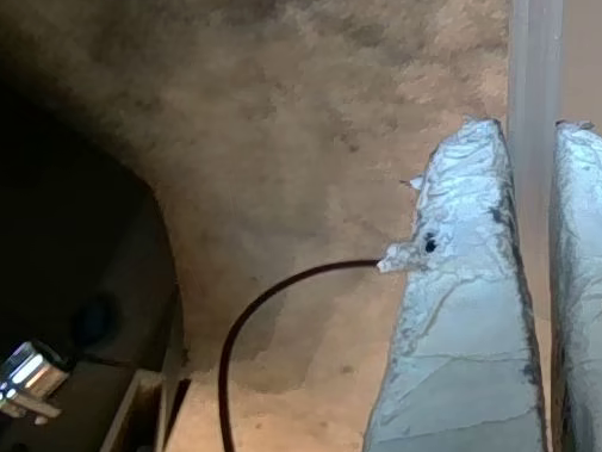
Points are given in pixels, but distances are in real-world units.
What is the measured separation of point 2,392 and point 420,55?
0.240 metres

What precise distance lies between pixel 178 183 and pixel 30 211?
116 millimetres

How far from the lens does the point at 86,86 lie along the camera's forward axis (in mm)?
479

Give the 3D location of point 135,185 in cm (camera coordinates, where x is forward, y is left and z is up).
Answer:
(51.4, 10.0, 2.6)

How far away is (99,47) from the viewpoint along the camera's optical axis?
45.0 centimetres

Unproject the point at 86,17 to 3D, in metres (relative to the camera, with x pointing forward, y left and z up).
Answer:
(0.434, 0.111, 0.111)

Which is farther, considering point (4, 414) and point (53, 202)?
point (53, 202)

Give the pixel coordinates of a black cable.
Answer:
[223, 381]

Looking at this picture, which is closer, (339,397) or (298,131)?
(298,131)

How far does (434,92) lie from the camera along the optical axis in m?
0.404

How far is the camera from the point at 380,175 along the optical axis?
1.554 feet

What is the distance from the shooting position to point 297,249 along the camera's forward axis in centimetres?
56.8

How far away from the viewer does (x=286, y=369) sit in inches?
28.96

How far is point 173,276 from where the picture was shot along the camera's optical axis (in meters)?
0.574

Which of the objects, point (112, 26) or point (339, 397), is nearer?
point (112, 26)

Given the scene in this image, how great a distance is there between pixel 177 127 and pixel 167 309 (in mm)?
146

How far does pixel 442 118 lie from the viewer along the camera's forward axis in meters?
0.419

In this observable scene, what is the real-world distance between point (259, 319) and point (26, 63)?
286 millimetres
